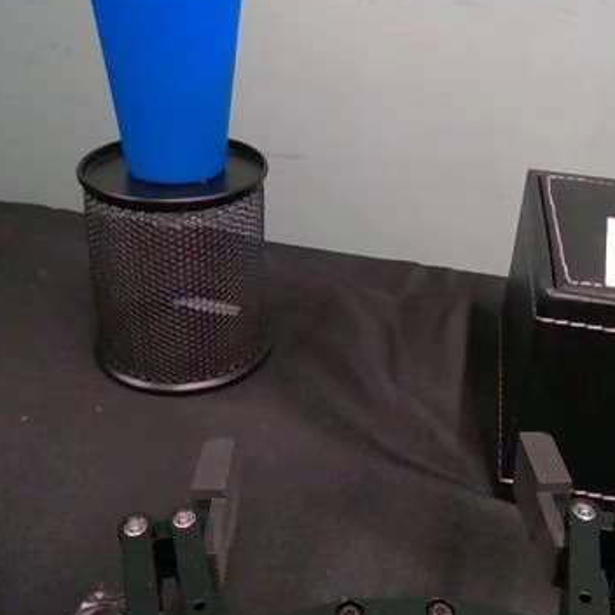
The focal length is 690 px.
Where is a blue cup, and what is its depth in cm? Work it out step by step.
Pixel: (165, 23)
Edges: (109, 77), (233, 77)
Size in pixels = 233 − 109 = 124 px
Real size ≈ 5.0 cm
Distance = focal length × real size ÷ size in pixels = 690 × 5.0 ÷ 124 = 27.8 cm
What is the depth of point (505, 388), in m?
0.305
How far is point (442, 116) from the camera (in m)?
0.704
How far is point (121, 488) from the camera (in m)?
0.264
